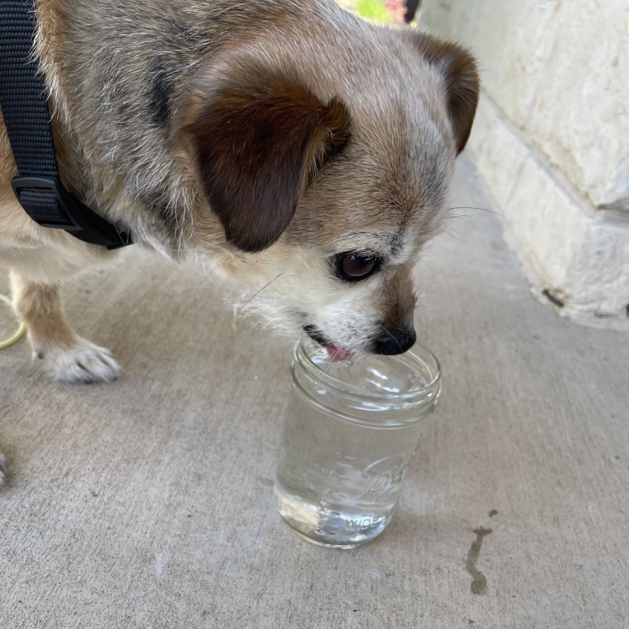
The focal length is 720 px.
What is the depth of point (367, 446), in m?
0.474
